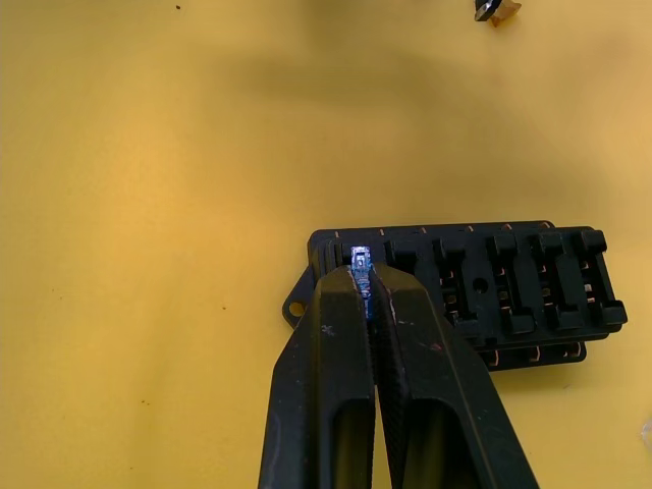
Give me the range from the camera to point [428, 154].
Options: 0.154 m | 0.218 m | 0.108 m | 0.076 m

0.154 m

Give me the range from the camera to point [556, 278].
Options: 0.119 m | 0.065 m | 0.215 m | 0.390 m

0.119 m

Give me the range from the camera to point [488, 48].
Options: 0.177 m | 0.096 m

0.177 m

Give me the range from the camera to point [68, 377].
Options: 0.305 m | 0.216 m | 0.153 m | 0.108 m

0.108 m

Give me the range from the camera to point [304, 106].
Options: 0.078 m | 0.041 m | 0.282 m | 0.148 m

0.148 m

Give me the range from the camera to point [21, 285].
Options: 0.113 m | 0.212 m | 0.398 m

0.113 m

